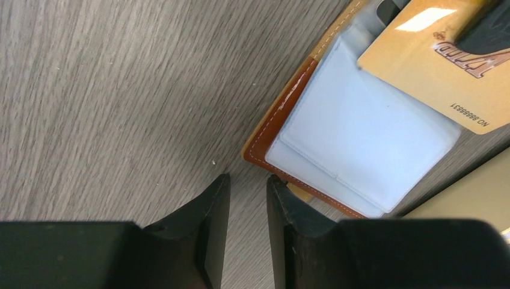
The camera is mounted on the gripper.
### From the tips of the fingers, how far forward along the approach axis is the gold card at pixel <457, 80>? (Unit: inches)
0.5

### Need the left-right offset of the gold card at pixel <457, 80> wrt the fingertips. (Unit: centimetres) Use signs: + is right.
9.3

